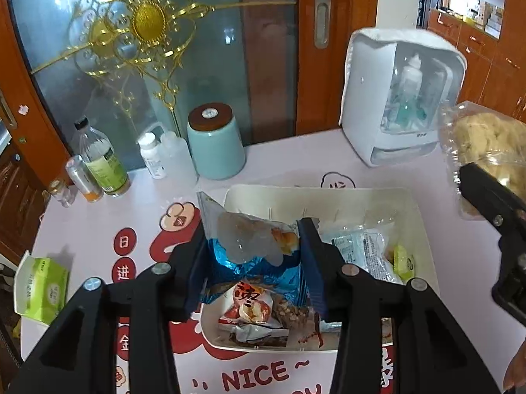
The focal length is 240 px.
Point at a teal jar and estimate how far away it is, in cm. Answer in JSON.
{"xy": [216, 142], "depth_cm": 43.7}
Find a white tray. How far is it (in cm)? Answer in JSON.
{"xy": [332, 196], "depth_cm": 36.5}
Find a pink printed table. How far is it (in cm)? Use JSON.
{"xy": [99, 212], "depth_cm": 45.4}
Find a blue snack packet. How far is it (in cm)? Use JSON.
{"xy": [254, 250], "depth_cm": 9.1}
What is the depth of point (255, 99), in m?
0.554
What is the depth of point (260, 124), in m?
0.605
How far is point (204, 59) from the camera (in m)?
0.450
